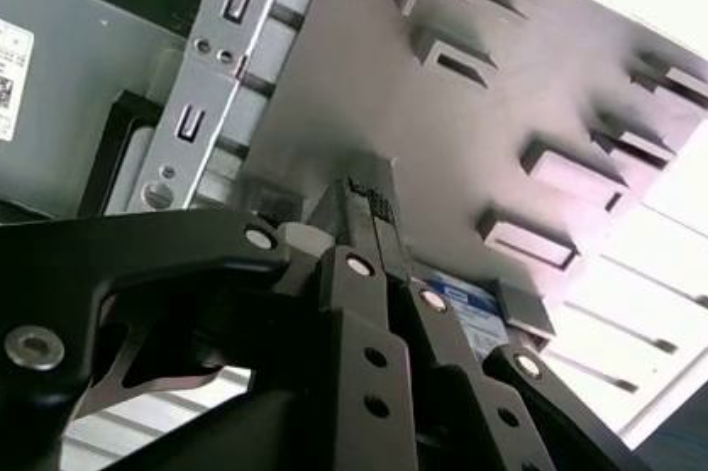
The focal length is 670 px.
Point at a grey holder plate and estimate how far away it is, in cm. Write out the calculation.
Position in the image: (529, 112)
Edge pixels: (301, 33), (647, 187)
Apparent size = √((647 - 301)² + (187 - 33)²) = 379 px
Physical size ≈ 21.2 cm
Distance = focal length · physical size / apparent size = 670 · 21.2 / 379 = 37.5 cm
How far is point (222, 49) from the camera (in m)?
0.18
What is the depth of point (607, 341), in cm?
44.7
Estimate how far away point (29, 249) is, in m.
0.09
